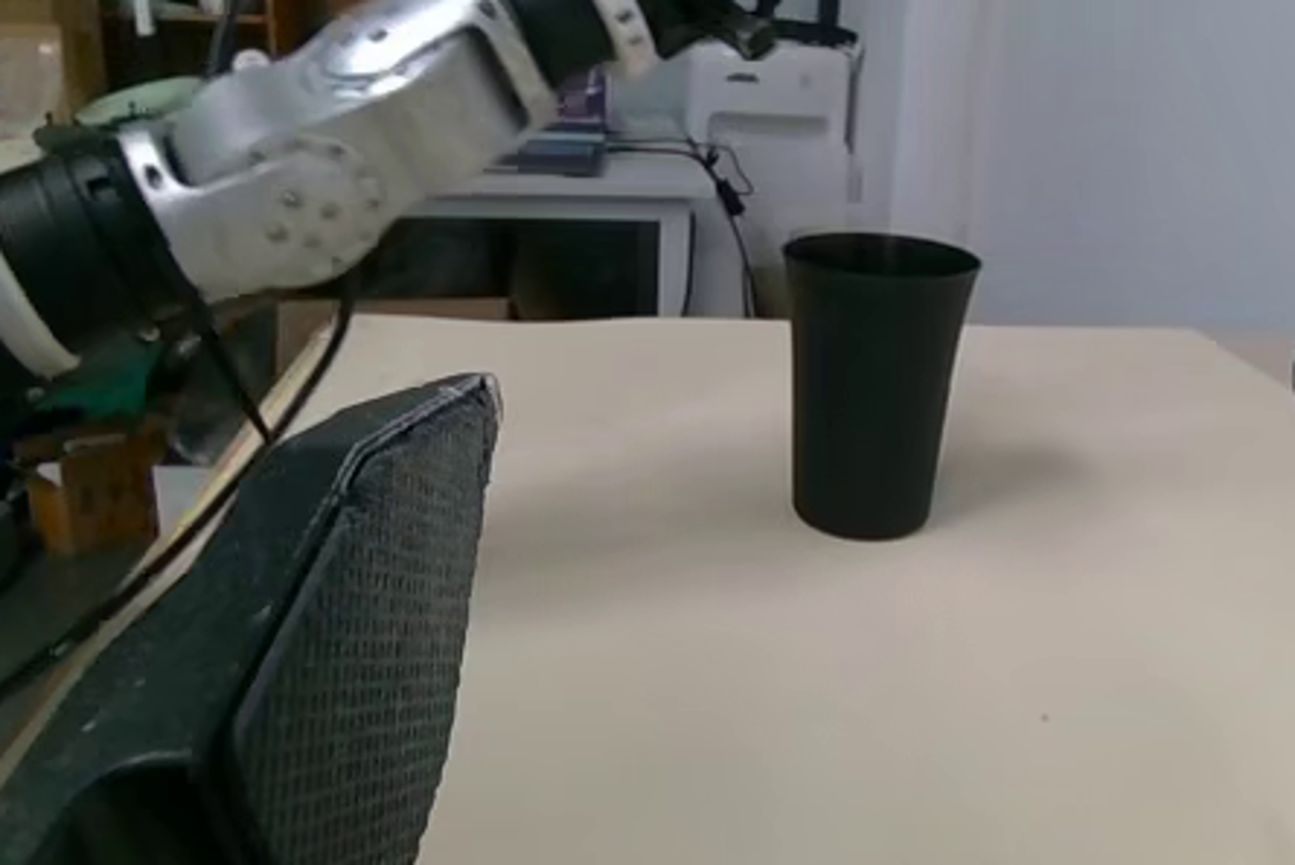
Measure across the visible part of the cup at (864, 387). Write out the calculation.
Real size ≈ 6.4 cm
Edges: (795, 387), (950, 387)
Apparent size = 950 - 795 = 155 px
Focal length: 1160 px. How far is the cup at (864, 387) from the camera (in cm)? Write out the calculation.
Distance = focal length × real size / apparent size = 1160 × 6.4 / 155 = 47.9 cm
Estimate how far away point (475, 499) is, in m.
0.096
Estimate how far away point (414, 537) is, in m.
0.080
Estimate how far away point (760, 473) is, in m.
0.529
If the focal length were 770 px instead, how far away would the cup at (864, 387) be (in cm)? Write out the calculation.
Distance = focal length × real size / apparent size = 770 × 6.4 / 155 = 31.8 cm
